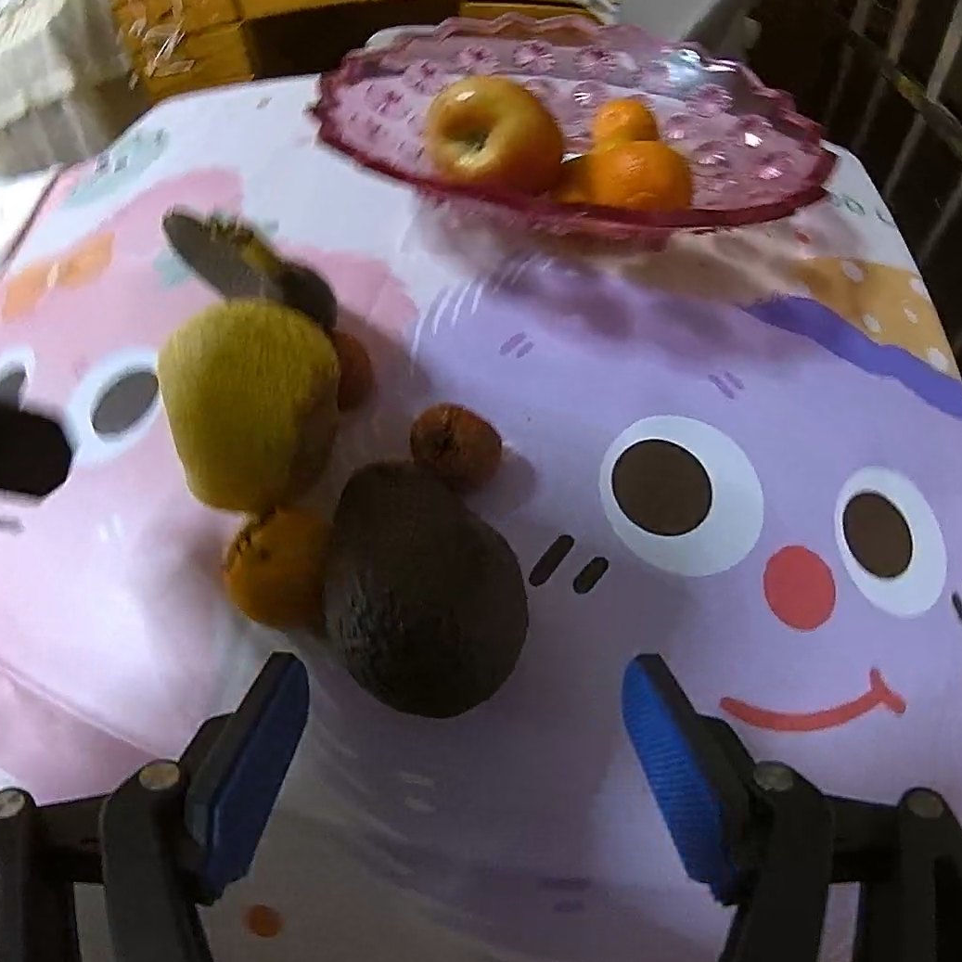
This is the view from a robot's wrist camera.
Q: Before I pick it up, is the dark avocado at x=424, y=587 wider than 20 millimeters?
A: Yes
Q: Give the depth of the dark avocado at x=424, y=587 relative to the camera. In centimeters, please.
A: 14.1
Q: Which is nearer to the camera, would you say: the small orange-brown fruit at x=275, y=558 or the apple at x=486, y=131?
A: small orange-brown fruit
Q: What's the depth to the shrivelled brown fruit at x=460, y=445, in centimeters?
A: 19.0
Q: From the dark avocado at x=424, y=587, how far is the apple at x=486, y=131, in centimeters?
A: 19.9
